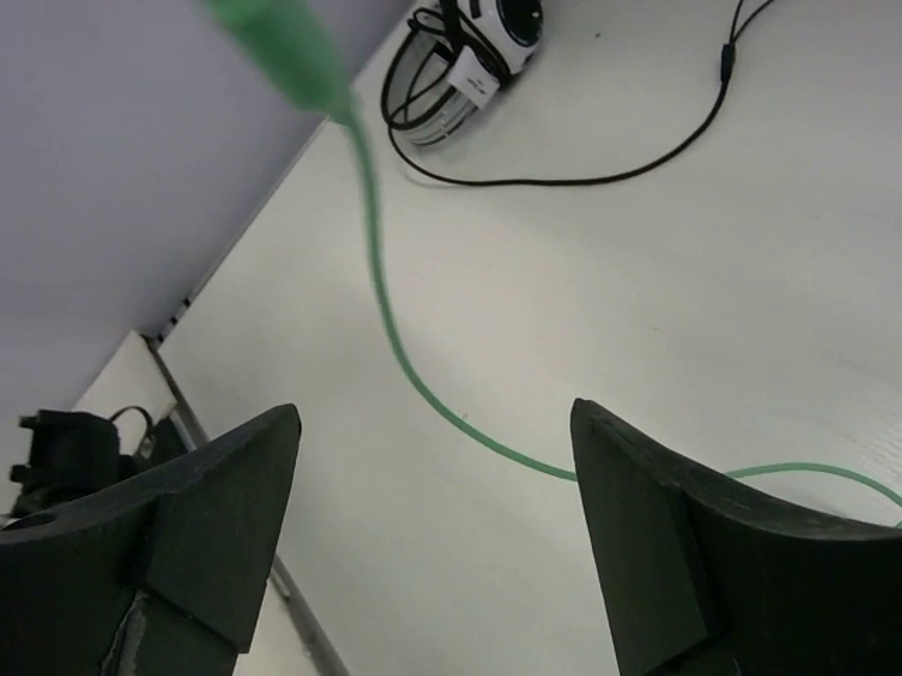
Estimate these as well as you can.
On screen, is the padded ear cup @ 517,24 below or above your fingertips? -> In the image, the padded ear cup @ 517,24 is above the fingertips.
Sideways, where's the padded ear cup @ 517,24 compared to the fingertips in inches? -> Roughly 2.5 inches right.
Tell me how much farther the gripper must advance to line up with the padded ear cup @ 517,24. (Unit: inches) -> Approximately 17.3 inches.
